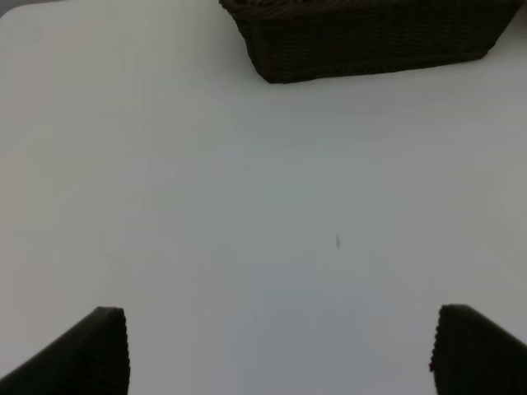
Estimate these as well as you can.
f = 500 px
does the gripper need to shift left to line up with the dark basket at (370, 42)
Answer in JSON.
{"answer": false}
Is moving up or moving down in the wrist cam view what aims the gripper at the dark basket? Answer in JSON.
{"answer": "up"}
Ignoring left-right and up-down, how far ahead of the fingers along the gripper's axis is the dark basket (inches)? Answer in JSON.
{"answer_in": 14.9}
